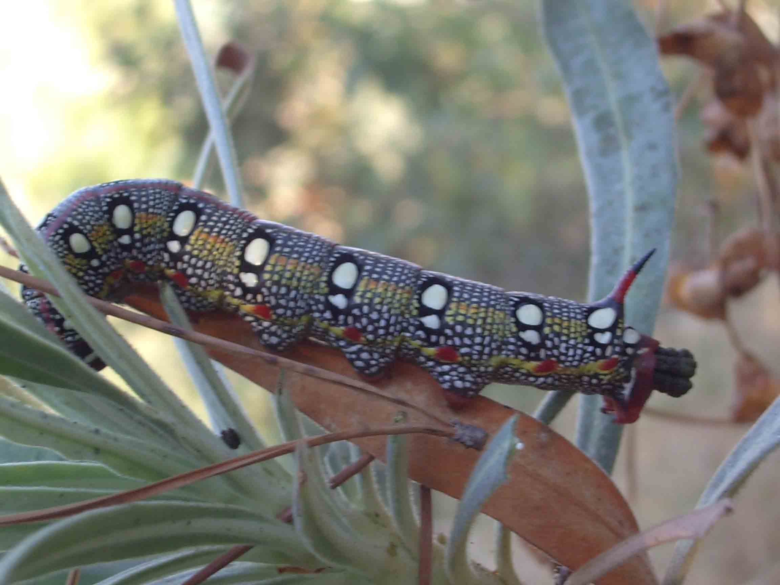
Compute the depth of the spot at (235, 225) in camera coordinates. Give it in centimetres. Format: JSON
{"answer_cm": 13.5}

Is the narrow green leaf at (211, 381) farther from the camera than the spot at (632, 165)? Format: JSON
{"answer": false}

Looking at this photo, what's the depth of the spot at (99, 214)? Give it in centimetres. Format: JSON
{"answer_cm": 13.6}

